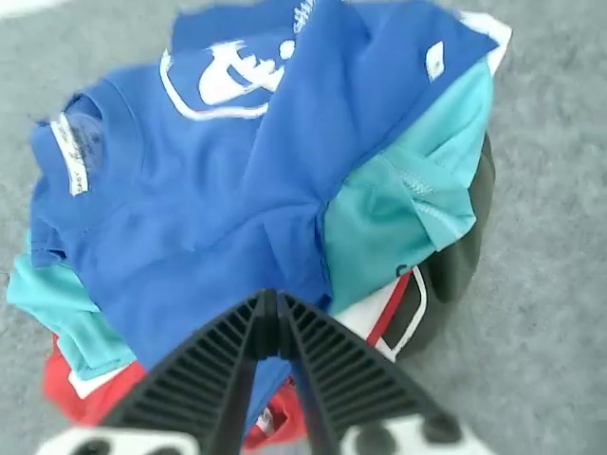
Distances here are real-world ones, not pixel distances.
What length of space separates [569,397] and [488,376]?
4.5cm

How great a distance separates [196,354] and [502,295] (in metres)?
0.220

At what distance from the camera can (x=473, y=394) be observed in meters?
0.248

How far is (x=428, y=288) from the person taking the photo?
10.28 inches

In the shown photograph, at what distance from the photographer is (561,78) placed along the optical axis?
309 millimetres

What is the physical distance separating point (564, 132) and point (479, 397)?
0.187 meters

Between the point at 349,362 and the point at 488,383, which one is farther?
the point at 488,383

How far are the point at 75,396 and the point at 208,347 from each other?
18.9 centimetres

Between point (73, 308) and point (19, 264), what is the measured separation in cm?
5.0

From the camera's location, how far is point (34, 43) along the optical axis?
368 millimetres

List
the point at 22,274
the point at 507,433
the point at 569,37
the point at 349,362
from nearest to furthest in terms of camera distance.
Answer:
the point at 349,362 → the point at 507,433 → the point at 22,274 → the point at 569,37

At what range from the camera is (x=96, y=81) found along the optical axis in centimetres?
34.7

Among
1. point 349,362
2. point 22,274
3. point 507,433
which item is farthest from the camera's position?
point 22,274

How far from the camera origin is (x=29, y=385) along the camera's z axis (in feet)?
0.891

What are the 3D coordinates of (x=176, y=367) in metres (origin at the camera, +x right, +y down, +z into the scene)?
(-0.028, 0.031, 0.095)

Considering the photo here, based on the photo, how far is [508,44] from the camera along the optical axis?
322 millimetres

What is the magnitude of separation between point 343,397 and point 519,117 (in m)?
0.281

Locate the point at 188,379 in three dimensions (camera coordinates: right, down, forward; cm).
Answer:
(-2.4, 3.2, 9.2)

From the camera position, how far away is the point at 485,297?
26.4cm

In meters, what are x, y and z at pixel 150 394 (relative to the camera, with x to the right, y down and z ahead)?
(-0.031, 0.034, 0.088)

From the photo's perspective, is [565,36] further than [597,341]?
Yes

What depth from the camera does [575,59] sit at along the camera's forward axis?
31.3cm

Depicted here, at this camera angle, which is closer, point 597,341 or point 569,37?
point 597,341
